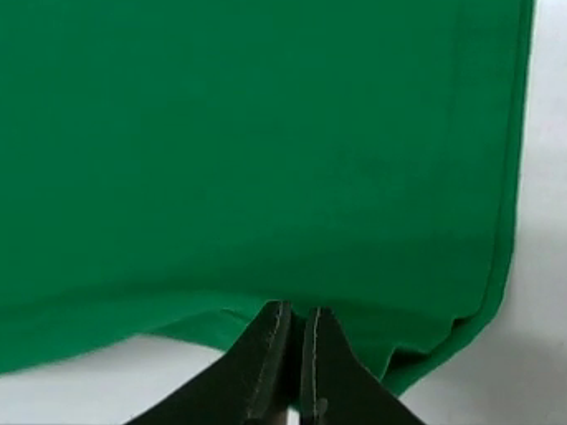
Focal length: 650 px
Q1. Estimate how far from the lens the spot at pixel 539,162 is.
Options: 4.0 in | 8.3 in
A1. 8.3 in

Q2. What distance is the spot at pixel 352,382 from the camera at?
Options: 3.7 in | 5.4 in
A2. 3.7 in

Q3. Report the depth difference of the spot at pixel 501,98 with respect to the spot at pixel 275,412.
Options: 3.9 in | 6.8 in
A3. 3.9 in

Q4. Compute the depth of the spot at pixel 430,162 in camera coordinates.
Options: 4.2 in | 8.6 in | 2.0 in | 17.7 in
A4. 8.6 in

Q5. Now find how far the spot at pixel 481,205 is from the spot at pixel 546,417.
Options: 2.0 in | 8.5 in | 5.2 in | 3.2 in
A5. 3.2 in

Q6. Are the camera and the spot at pixel 481,205 separated by more than 5.4 in?
Options: Yes | No
A6. Yes

Q7. need distance the spot at pixel 352,382 to the spot at pixel 430,162
Options: 11.0 in | 22.6 in | 5.4 in
A7. 5.4 in

